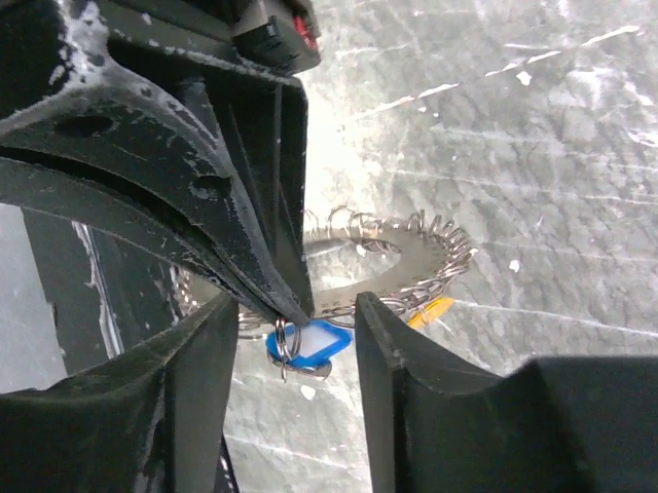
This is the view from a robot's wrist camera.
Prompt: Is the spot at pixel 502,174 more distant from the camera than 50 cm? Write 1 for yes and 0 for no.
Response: 0

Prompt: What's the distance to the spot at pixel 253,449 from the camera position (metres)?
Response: Maybe 0.323 m.

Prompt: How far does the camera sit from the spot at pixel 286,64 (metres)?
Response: 0.120 m, roughly.

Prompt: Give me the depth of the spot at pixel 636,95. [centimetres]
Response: 25.6 cm, roughly.

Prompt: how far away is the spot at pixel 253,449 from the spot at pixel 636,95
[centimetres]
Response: It comes to 33.5 cm.

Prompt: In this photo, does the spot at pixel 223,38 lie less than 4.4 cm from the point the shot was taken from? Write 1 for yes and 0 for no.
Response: 0

